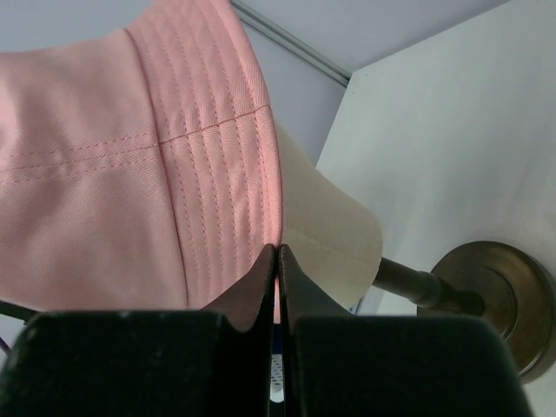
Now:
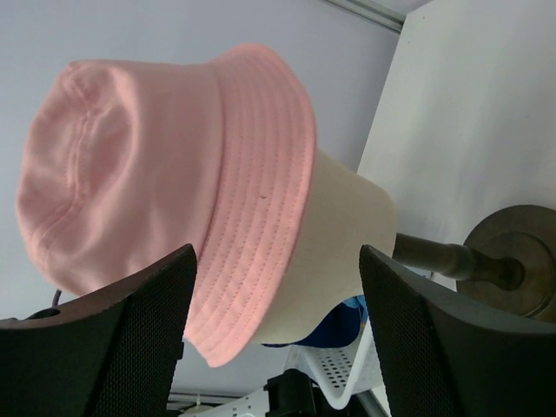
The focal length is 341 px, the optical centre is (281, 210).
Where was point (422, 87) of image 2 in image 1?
[364, 127]
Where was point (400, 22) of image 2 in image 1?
[347, 77]
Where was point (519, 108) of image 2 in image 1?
[438, 141]
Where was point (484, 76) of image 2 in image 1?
[412, 119]
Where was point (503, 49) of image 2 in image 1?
[426, 100]
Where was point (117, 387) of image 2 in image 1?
on the gripper
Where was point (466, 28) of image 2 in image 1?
[399, 84]
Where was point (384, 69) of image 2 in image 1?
[331, 115]
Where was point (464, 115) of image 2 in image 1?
[397, 148]
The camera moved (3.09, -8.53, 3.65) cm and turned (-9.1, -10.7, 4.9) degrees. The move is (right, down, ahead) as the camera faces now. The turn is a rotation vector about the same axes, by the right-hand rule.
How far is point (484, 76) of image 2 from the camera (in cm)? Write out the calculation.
In image 1: (412, 119)
Lens distortion: small
With the camera's turn undone = (412, 119) rotated by (9.1, 10.7, -4.9) degrees = (491, 29)
Shift in y = 29 − 76 = -47 px
Pixels from centre = 29 − 210 = -181 px
Depth = (focal length × move down − pixels from centre × move ahead) ÷ shift = (341 × (-8.53) − (-181) × 3.65) ÷ (-47) = (-2908.73 − (-660.65)) ÷ (-47) = -2248.08 ÷ (-47) = 47.8 cm
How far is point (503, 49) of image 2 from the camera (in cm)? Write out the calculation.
In image 1: (426, 100)
Lens distortion: small
With the camera's turn undone = (426, 100) rotated by (9.1, 10.7, -4.9) degrees = (509, 2)
Shift in y = 2 − 49 = -47 px
Pixels from centre = 2 − 210 = -208 px
Depth = (focal length × move down − pixels from centre × move ahead) ÷ shift = (341 × (-8.53) − (-208) × 3.65) ÷ (-47) = (-2908.73 − (-759.2)) ÷ (-47) = -2149.53 ÷ (-47) = 45.7 cm
